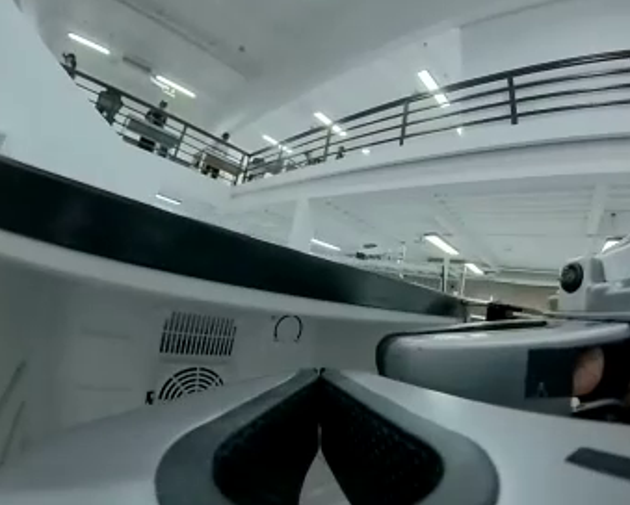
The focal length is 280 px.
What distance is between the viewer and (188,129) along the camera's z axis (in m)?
4.81

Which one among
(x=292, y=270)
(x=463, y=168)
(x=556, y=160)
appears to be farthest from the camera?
(x=463, y=168)

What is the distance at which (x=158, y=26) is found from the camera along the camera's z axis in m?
4.08

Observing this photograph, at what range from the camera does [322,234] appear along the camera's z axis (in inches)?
196.06

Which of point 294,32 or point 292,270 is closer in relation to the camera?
point 292,270

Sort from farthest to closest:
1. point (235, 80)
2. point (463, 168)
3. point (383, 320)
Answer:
point (235, 80) → point (463, 168) → point (383, 320)

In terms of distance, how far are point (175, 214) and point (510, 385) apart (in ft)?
0.47

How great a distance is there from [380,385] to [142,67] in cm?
761.6

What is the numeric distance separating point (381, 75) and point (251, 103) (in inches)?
111.54

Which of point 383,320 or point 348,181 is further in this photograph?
point 348,181

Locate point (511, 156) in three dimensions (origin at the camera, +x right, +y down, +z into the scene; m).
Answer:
(1.709, -0.803, 2.048)

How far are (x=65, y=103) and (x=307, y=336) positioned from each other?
12.536 feet

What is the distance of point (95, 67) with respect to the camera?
4.28 metres

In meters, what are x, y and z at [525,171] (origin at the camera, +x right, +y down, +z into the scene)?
(1.759, -0.649, 1.963)

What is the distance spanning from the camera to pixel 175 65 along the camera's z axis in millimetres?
5068

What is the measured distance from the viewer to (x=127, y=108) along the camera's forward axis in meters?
3.92

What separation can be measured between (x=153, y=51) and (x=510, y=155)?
22.396 ft

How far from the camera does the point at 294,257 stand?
0.13 metres

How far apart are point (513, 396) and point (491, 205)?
3.52 m

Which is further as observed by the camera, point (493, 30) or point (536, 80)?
point (493, 30)

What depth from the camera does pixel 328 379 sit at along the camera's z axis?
103mm

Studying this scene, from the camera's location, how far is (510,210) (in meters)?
2.95

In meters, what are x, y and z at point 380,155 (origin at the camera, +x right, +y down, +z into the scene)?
(0.760, -1.130, 3.087)
